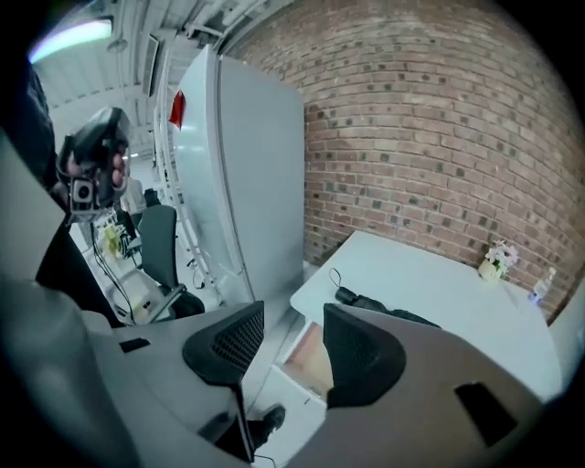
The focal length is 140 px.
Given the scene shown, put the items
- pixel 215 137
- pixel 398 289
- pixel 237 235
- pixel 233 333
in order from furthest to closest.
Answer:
pixel 237 235 > pixel 398 289 > pixel 215 137 > pixel 233 333

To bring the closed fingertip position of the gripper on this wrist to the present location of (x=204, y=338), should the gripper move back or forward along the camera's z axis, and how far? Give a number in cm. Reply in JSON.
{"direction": "back", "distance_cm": 5.4}

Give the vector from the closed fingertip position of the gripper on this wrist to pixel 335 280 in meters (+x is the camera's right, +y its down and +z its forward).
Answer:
(0.153, 0.099, 0.334)

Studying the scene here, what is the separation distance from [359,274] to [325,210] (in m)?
0.498

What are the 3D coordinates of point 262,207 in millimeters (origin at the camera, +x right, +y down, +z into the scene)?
(-130, -123, 586)

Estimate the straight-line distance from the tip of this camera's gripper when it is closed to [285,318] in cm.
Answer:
105.8

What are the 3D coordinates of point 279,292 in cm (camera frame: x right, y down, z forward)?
(-9.0, 38.5, 89.0)

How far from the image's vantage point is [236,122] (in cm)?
36.9

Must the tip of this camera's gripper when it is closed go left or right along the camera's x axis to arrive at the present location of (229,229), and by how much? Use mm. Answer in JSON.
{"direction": "left", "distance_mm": 220}

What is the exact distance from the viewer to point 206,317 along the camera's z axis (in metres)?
0.071

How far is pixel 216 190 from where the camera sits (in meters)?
0.395

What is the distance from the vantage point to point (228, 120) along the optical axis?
1.129 ft

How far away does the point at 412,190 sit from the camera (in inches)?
19.95

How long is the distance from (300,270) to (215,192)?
85.9 centimetres

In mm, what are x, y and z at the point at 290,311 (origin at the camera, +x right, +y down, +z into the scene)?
(-19, 617, 1033)

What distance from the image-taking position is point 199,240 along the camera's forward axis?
0.721m

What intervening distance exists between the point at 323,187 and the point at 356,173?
8.68 inches

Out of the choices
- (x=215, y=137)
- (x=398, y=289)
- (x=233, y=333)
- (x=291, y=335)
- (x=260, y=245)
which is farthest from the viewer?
(x=291, y=335)

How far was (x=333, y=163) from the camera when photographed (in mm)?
706

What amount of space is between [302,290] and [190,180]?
0.623m

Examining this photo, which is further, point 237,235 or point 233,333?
point 237,235

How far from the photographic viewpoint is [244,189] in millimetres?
487

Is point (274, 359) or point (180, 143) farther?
point (274, 359)

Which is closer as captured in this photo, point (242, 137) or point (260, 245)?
point (242, 137)

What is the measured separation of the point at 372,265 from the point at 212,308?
48.81 inches

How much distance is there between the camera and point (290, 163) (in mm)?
656

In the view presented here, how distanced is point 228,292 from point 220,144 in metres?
0.848
